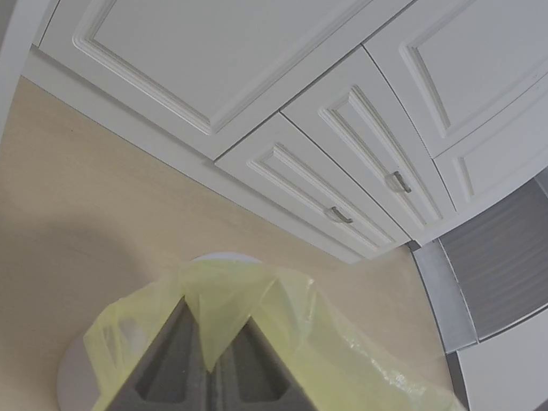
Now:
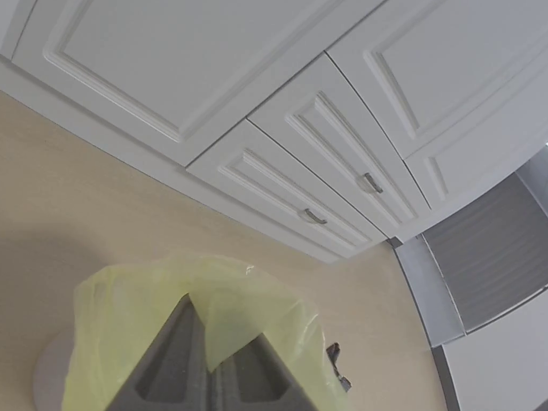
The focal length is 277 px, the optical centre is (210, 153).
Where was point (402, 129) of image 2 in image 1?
[433, 127]
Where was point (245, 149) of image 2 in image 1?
[276, 144]
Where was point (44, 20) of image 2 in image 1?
[75, 5]
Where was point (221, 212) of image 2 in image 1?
[247, 208]
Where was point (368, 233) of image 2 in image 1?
[392, 234]
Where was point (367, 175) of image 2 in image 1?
[396, 174]
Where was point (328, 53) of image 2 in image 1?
[365, 46]
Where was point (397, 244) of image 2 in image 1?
[415, 248]
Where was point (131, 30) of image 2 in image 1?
[165, 17]
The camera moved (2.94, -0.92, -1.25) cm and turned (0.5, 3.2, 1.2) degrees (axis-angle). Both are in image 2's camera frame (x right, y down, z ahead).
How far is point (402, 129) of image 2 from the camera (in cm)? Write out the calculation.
In image 1: (433, 127)
Lens distortion: too large to triangulate
Depth by eye ≈ 54.0 cm
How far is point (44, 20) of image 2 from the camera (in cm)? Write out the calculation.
In image 1: (75, 5)
Lens distortion: too large to triangulate
Depth by eye ≈ 36.7 cm
